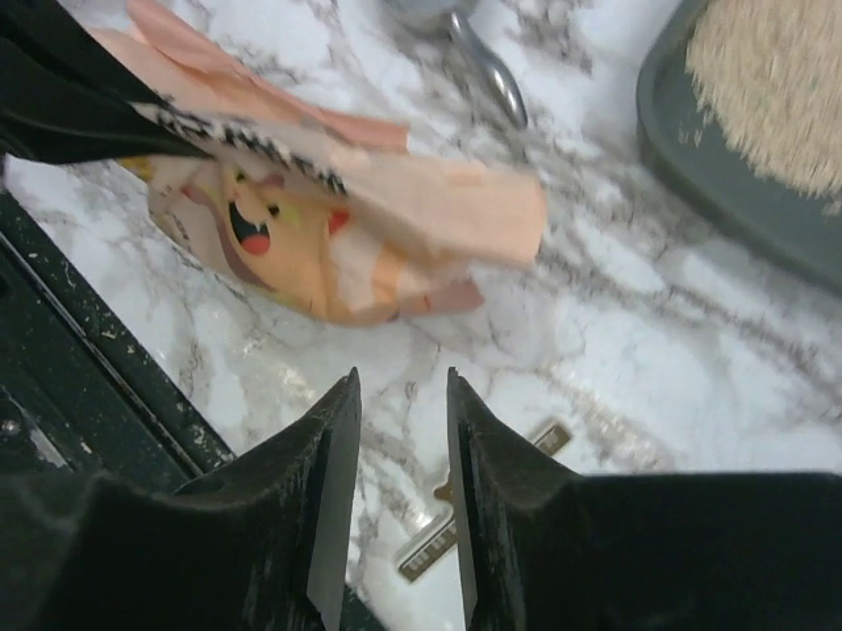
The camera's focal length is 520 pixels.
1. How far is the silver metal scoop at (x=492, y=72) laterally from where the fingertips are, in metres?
Right by 0.052 metres
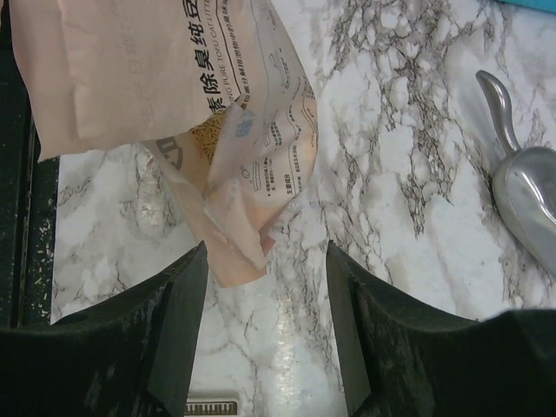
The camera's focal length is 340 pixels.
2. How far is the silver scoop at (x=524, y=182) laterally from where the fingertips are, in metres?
Right by 0.276 metres
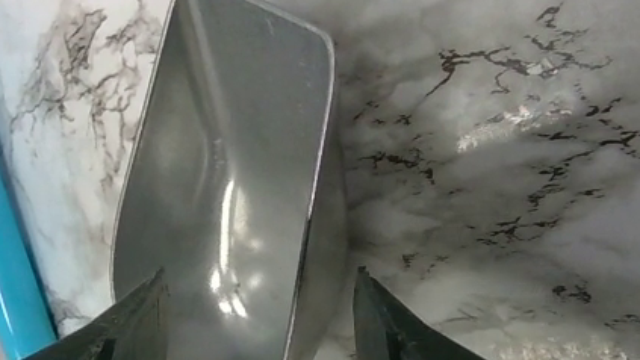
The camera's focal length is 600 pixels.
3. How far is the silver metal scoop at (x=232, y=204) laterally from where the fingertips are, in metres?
Left by 0.011 metres
